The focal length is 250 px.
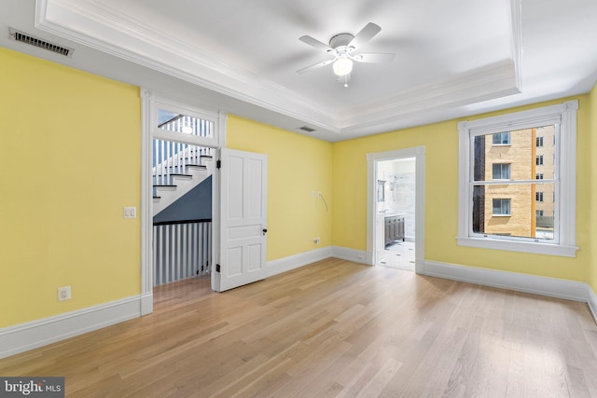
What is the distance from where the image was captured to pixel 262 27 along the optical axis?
101 inches

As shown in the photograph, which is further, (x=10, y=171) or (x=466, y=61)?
(x=466, y=61)

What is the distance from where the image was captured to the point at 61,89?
8.37 feet

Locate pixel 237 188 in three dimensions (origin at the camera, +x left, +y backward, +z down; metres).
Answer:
(0.98, -4.04, -0.16)

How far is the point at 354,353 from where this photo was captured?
90.6 inches

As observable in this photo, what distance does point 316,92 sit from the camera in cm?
413

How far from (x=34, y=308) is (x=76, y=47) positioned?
2457mm

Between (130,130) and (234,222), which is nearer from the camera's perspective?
(130,130)

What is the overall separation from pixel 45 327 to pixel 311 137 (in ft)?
15.8

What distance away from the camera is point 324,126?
4734mm

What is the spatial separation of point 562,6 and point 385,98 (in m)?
2.54

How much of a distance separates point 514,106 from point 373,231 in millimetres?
3062

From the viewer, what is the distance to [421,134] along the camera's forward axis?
469cm

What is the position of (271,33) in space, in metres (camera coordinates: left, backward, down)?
(0.28, -2.65, -1.74)

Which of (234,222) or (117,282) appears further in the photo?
(234,222)

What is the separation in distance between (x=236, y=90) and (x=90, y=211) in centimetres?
221

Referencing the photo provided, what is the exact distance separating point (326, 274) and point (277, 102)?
3.10 metres

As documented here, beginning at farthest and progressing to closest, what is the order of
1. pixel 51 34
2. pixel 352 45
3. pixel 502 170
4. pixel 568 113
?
pixel 502 170 > pixel 568 113 > pixel 352 45 > pixel 51 34

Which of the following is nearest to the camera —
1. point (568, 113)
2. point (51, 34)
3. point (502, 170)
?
point (51, 34)

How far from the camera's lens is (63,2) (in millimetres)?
2121

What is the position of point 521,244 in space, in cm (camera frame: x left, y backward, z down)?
(-332, -375, 68)

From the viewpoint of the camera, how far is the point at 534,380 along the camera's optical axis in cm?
195

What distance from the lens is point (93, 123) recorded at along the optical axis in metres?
2.75
